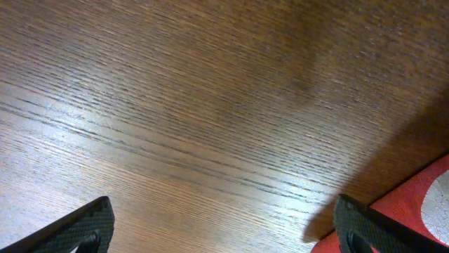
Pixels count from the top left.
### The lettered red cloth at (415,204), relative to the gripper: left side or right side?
Right

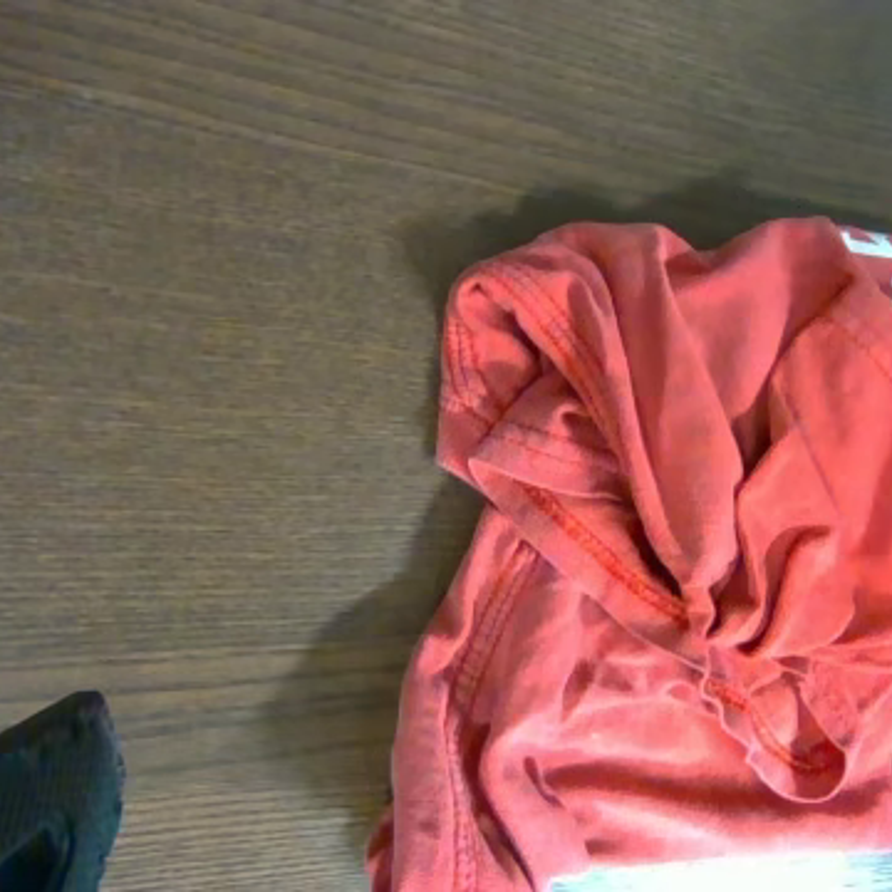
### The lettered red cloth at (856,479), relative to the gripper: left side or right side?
Right

